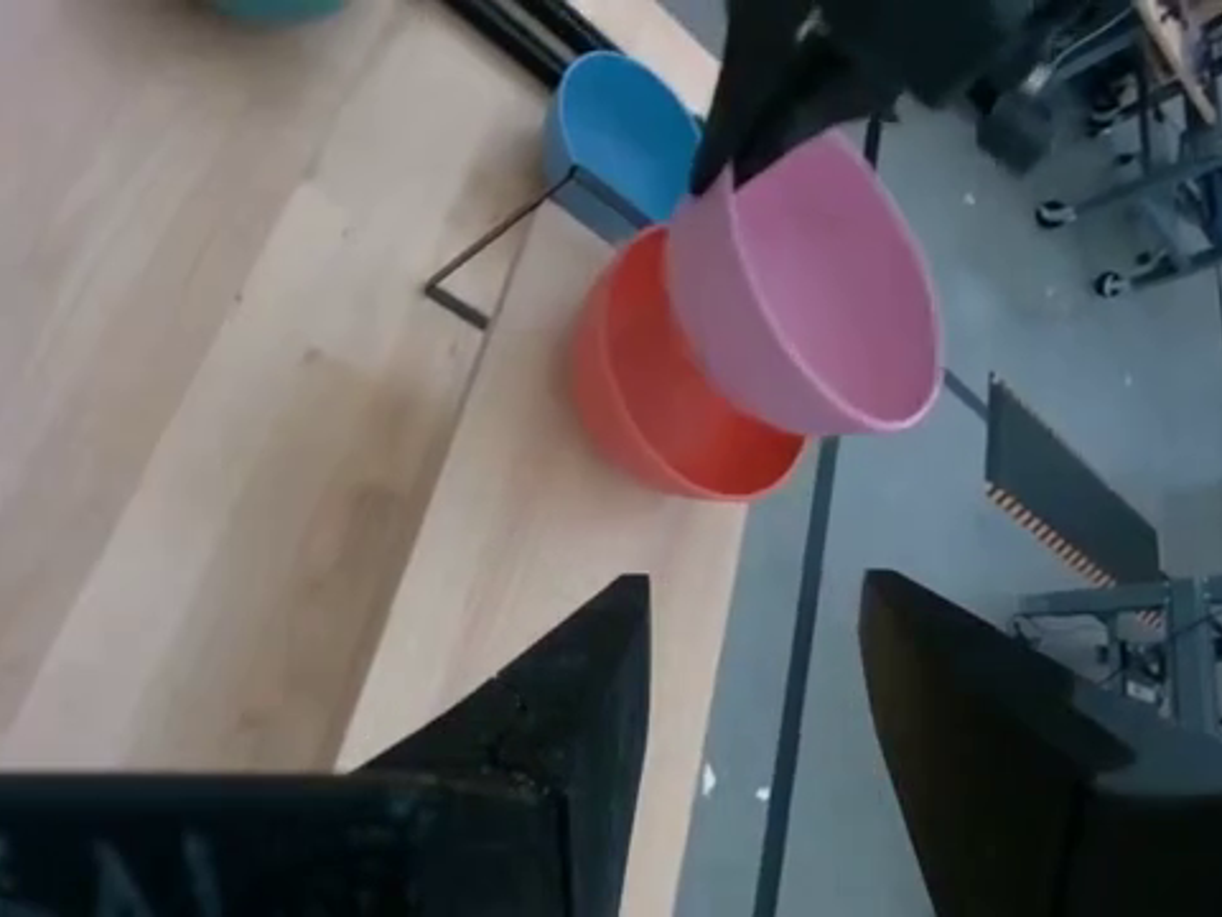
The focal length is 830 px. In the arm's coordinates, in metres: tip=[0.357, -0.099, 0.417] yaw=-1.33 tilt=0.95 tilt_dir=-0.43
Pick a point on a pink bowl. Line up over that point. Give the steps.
Pink bowl: pixel (803, 291)
Going straight down, the gripper lands at: (143, 701)
Error right in the picture ≈ 0.211 m
Error up in the picture ≈ 0.200 m
Picture right, in the arm's axes = (cos(yaw), sin(yaw)) = (cos(-1.33), sin(-1.33)) = (0.238, -0.971)
Picture up, in the arm's axes = (-sin(yaw), cos(yaw)) = (0.971, 0.238)
Move = error right × picture right + error up × picture up = 0.211 × (0.238, -0.971) + 0.200 × (0.971, 0.238) = (0.244, -0.157) m
Target = tip + move = (0.357, -0.099) + (0.244, -0.157) = (0.601, -0.256) m
Length of the move = √(0.244² + (-0.157)²) = 0.290 m
Lined up already (within 0.02 m)? 0.290 ≥ 0.02, so no
